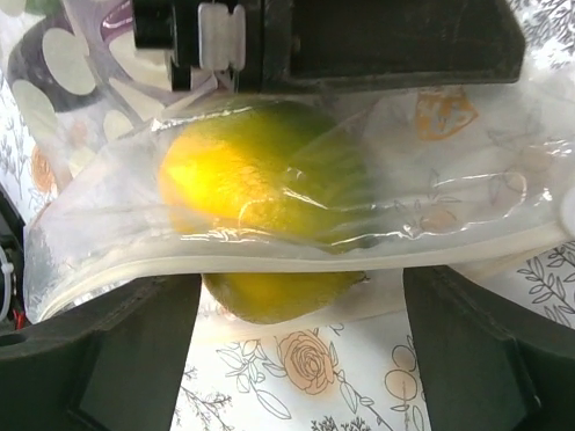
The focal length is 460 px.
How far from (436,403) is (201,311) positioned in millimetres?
142

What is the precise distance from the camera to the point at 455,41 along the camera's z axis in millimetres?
110

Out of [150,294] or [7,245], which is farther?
[7,245]

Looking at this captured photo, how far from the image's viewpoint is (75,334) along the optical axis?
0.265 ft

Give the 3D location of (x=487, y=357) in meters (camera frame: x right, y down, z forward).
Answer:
(0.036, 0.026, 0.081)

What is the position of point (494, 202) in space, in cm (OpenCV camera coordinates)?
(6.5, -0.4, 14.1)

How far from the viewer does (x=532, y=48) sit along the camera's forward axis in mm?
131

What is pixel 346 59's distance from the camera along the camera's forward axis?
0.329 ft

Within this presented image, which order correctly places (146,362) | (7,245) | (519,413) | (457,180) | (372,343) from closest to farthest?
(519,413)
(146,362)
(457,180)
(372,343)
(7,245)

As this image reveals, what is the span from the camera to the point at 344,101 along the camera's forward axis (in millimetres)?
159

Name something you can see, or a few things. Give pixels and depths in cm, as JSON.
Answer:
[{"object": "yellow-green fruit", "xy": [248, 172], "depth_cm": 12.3}, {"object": "zip strip", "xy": [283, 255], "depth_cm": 12.2}]

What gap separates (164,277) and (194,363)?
13.4cm

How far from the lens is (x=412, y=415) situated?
16.3 cm

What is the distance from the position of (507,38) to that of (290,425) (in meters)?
0.171

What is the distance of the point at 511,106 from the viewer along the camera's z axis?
135 mm

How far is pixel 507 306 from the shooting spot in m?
0.093

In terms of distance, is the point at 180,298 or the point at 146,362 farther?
the point at 180,298

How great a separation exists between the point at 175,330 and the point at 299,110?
7.2 centimetres
